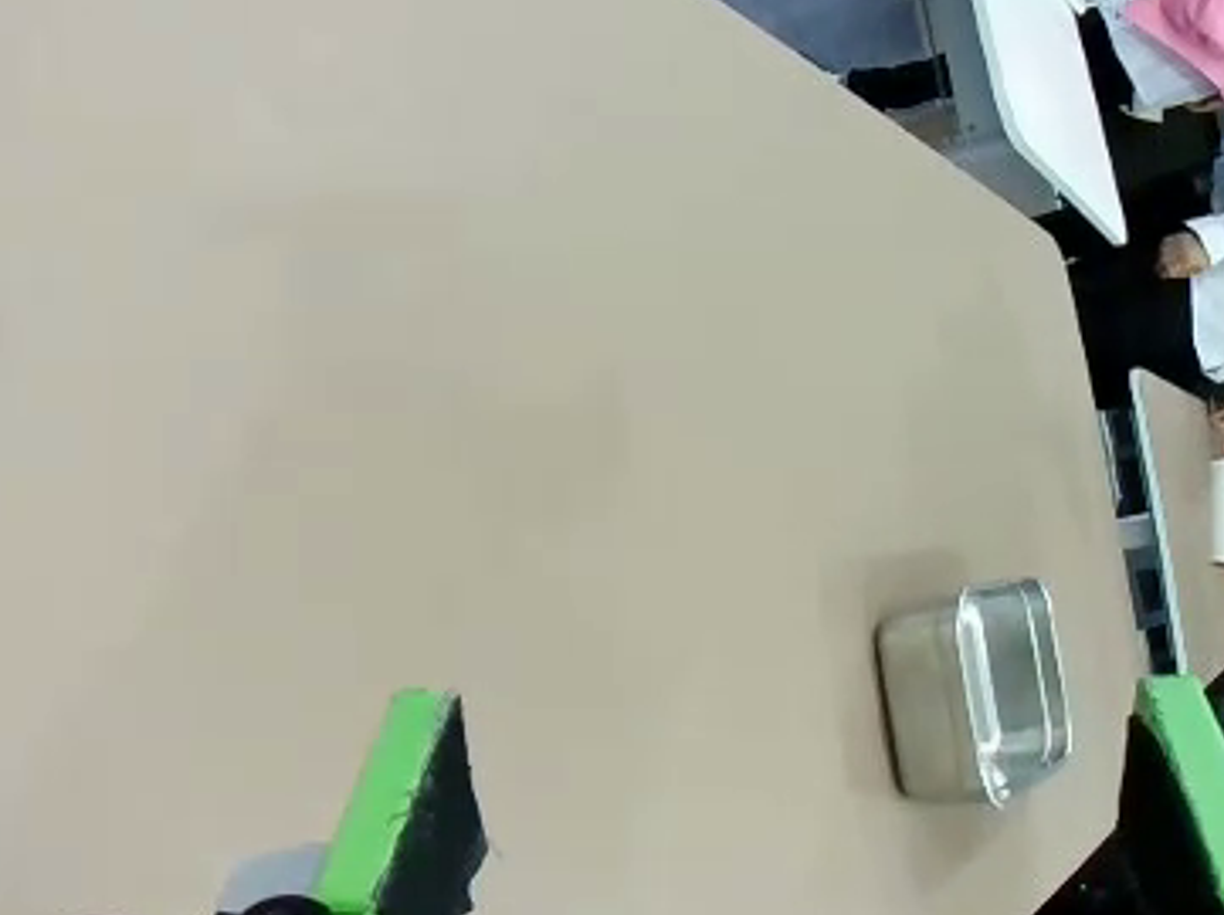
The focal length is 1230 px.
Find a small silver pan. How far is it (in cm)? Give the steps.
Position in the image: (974, 696)
Edges: (959, 595), (989, 803)
Apparent span = sqrt((989 - 959)^2 + (803 - 595)^2) = 210 px
Real span: about 11.6 cm
Distance = focal length * real span / apparent span = 1230 * 11.6 / 210 = 67.9 cm
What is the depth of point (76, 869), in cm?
25.2
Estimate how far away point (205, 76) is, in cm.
34.9
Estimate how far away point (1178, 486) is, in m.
2.32
